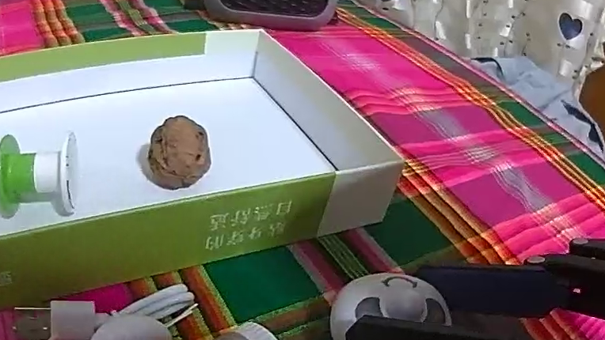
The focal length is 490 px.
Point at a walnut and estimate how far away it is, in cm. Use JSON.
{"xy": [181, 153], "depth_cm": 20.2}
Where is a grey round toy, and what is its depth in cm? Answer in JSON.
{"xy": [382, 304], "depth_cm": 15.4}
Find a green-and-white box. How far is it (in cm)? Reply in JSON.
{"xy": [73, 272], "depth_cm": 15.9}
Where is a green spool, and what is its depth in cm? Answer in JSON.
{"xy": [37, 177], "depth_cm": 17.9}
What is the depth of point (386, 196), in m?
0.209
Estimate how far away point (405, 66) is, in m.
0.378
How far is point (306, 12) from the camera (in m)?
0.380
